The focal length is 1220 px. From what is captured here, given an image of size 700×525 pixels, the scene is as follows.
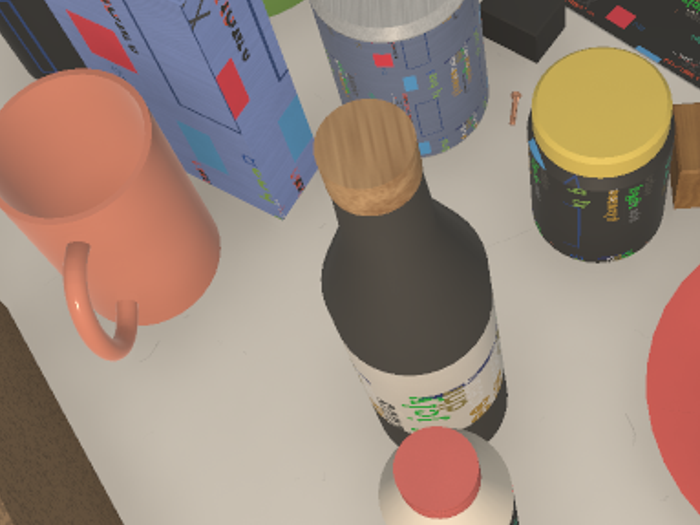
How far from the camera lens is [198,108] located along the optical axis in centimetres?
53.6

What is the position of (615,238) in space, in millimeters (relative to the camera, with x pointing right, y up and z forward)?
(117, 11, 544)

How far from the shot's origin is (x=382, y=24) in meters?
0.515

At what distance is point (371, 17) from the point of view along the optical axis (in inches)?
20.37

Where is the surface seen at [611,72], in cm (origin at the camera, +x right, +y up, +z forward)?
(10.7, 7.8, 50.2)

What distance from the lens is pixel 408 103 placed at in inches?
22.05

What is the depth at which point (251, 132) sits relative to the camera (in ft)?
1.768

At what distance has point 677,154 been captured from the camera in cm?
55.0

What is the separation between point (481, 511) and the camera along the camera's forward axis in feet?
1.447

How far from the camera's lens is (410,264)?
392mm
